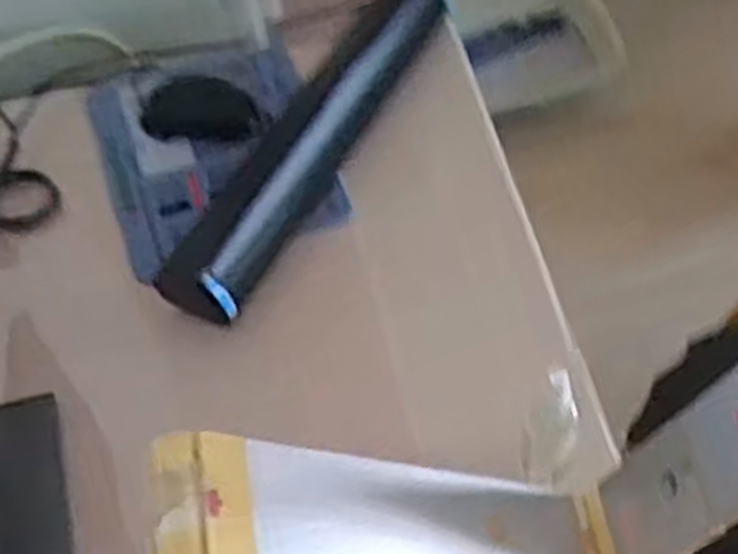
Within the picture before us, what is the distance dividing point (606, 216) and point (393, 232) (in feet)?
4.16

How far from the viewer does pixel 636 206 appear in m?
2.06

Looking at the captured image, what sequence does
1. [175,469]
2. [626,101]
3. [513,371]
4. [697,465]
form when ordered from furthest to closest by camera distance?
[626,101] → [513,371] → [697,465] → [175,469]

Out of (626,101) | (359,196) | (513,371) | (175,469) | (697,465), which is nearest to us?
(175,469)

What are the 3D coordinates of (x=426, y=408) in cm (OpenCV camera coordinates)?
(4.7, 10.8, 85.7)

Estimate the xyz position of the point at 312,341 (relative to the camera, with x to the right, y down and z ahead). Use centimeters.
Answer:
(-4.6, 5.5, 89.0)

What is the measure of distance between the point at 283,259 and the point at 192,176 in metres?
0.13

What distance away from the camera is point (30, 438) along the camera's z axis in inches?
38.10

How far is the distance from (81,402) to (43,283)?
0.371 feet

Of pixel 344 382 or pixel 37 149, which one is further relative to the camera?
pixel 37 149

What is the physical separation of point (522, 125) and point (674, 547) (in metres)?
1.88

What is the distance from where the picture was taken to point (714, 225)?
197.0 cm

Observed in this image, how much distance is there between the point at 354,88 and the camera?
98.5 cm

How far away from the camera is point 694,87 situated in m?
1.93

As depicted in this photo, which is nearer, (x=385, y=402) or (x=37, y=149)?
(x=385, y=402)

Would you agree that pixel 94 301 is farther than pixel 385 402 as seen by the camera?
Yes

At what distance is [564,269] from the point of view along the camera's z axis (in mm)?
2159

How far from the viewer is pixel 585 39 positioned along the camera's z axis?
2.08m

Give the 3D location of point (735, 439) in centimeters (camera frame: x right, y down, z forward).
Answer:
(12.5, 5.6, 34.1)

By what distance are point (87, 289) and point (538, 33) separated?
1357 millimetres

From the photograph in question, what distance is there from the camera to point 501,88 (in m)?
2.14

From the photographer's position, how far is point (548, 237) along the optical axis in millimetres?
2175

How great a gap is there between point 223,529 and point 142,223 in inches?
26.95
